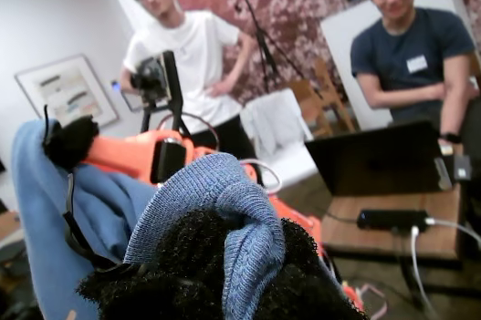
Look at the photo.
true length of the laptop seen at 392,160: 297 mm
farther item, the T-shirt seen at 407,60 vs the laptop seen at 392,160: the T-shirt
